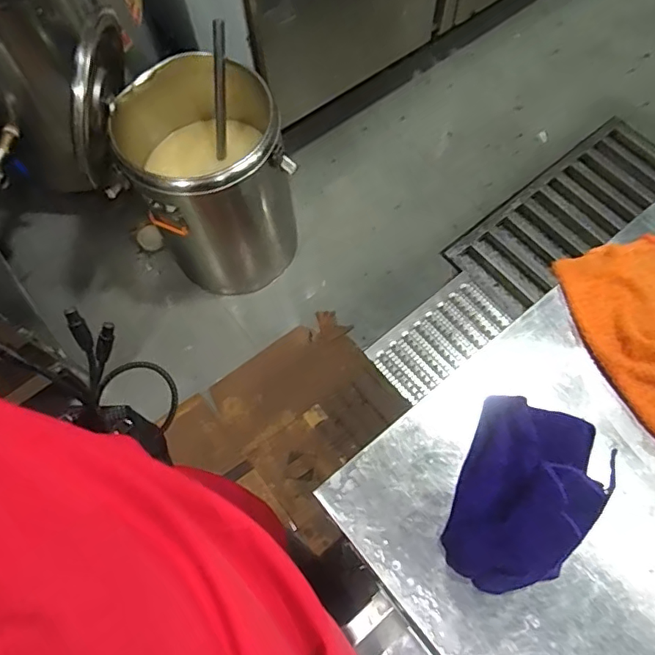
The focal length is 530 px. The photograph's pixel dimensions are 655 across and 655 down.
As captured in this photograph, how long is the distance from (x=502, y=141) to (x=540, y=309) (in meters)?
1.26

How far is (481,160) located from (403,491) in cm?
139.6

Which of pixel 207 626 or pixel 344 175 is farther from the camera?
pixel 344 175

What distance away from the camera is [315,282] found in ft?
4.99

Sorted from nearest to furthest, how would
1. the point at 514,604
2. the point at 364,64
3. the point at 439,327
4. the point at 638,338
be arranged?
the point at 514,604, the point at 638,338, the point at 439,327, the point at 364,64

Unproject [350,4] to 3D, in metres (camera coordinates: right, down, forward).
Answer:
(0.063, -0.872, 1.463)

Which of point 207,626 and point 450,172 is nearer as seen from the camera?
point 207,626

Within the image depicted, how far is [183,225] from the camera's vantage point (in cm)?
122.2

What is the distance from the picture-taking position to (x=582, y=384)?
22.45 inches

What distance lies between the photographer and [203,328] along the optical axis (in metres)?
1.50

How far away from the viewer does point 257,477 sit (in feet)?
4.30

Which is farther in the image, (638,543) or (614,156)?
(614,156)

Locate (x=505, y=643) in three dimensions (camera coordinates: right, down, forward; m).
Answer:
(0.168, 0.299, 0.476)

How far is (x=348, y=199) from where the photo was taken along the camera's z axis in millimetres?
1614

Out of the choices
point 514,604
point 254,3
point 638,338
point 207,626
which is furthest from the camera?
point 254,3

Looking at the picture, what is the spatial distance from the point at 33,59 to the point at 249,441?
1.00 m

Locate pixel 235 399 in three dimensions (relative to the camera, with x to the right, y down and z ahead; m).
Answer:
(-0.240, 0.191, 1.389)

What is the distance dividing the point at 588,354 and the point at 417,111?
1.34 metres

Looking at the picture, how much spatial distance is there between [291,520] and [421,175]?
42.76 inches

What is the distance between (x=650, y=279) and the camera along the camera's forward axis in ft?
1.98

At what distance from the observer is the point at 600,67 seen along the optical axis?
178.0 cm

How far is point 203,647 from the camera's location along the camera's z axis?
155 mm

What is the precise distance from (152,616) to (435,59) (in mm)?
1998
